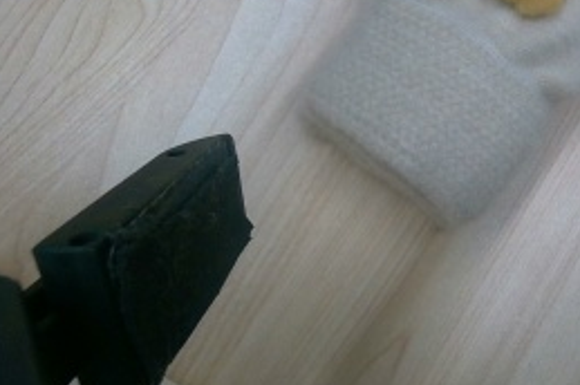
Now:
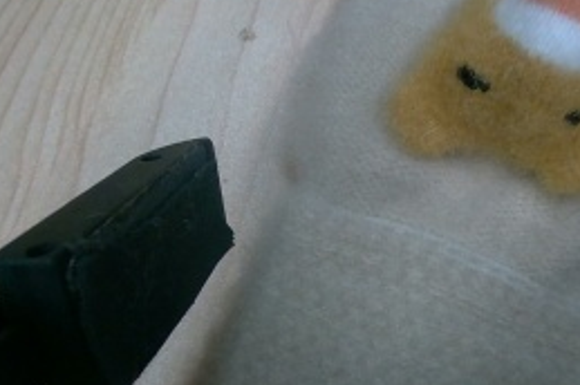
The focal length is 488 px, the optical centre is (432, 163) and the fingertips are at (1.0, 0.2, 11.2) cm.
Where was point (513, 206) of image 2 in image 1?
[499, 17]
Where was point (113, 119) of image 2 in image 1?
out of view
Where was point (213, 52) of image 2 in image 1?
out of view
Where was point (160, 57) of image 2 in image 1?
out of view
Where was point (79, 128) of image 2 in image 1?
out of view
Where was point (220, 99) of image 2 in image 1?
out of view
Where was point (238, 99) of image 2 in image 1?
out of view
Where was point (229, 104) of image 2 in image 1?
out of view
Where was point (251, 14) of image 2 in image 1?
out of view
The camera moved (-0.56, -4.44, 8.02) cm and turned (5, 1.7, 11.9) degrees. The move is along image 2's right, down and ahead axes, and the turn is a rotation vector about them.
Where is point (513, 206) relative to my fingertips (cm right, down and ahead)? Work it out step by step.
Match in image 1: (499, 17)
Lens distortion: small
With the camera's turn undone = (499, 17) rotated by (-5, -1.7, -11.9) degrees = (457, 54)
Disparity in y = 54 − 206 = -152 px
Pixels from centre = 54 − 163 = -109 px
Depth = (focal length × move down − pixels from centre × move ahead) / disparity = (488 × (-4.44) − (-109) × 8.02) / (-152) = (-2166.72 − (-874.18)) / (-152) = -1292.54 / (-152) = 8.5 cm
Right of the camera = (x − centre x) × depth / focal length = (513 − 432) × 8.5 / 488 = 1.4 cm
Down from the camera = (y − centre y) × depth / focal length = (206 − 163) × 8.5 / 488 = 0.7 cm
Offset = (right, down, depth) − fingertips = (1.4, 0.7, 8.5) − (1.0, 0.2, 11.2) = (0.4, 0.5, -2.7) cm
Between the fingers? maybe
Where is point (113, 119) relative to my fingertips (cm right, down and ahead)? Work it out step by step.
Match in image 1: out of view, so can't triangulate
Depth ≈ 12.2 cm
Right of the camera = (x − centre x) × depth / focal length = (113 − 432) × 12.2 / 488 = -8.0 cm
Down from the camera = (y − centre y) × depth / focal length = (119 − 163) × 12.2 / 488 = -1.1 cm
Offset = (right, down, depth) − fingertips = (-8.0, -1.1, 12.2) − (1.0, 0.2, 11.2) = (-9.0, -1.3, 1.0) cm
Between the fingers? no
